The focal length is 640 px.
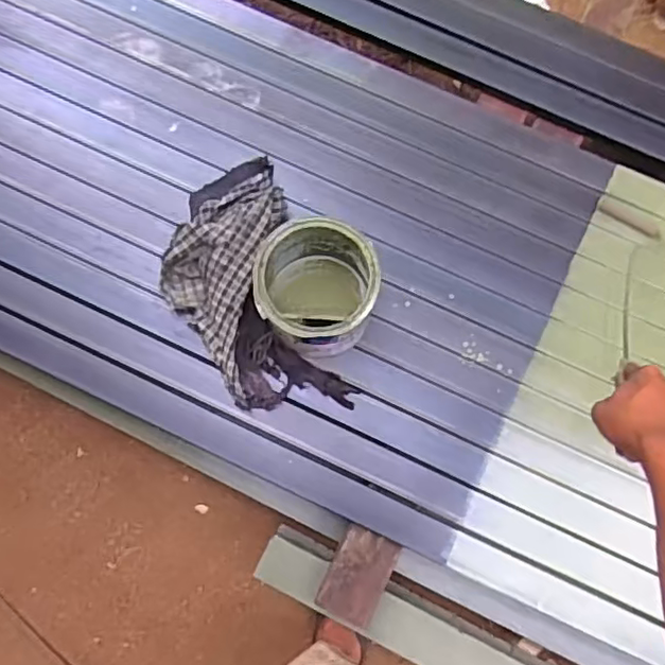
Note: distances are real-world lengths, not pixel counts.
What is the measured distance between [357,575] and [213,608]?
37.3 cm

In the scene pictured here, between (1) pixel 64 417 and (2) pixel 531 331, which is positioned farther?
(1) pixel 64 417

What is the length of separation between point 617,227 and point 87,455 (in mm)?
1056

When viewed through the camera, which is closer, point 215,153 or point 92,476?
point 215,153

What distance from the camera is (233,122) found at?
1100 mm

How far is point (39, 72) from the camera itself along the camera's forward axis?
3.699 feet

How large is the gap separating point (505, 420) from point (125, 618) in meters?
0.80

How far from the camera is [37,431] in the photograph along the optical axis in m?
1.27

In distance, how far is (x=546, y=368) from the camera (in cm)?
101.2

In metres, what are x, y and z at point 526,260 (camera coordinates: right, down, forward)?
(0.325, -0.121, 1.075)

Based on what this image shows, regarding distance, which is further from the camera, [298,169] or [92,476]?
[92,476]

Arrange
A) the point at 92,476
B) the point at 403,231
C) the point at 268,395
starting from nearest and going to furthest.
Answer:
the point at 268,395 → the point at 403,231 → the point at 92,476

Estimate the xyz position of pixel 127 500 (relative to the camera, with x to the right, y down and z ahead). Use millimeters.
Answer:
(-397, 325, 1252)

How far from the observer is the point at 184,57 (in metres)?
1.13

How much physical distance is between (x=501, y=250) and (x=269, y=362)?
433 millimetres

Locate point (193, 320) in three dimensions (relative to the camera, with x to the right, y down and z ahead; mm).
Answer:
(-219, -18, 1015)

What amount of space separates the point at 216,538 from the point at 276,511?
0.13 metres

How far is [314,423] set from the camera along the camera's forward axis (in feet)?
3.33

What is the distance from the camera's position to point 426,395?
1.03m

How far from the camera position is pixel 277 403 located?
101.2 cm

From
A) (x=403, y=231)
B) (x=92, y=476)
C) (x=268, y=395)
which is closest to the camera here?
(x=268, y=395)

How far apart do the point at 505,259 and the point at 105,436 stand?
0.82 metres

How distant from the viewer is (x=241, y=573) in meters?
1.23
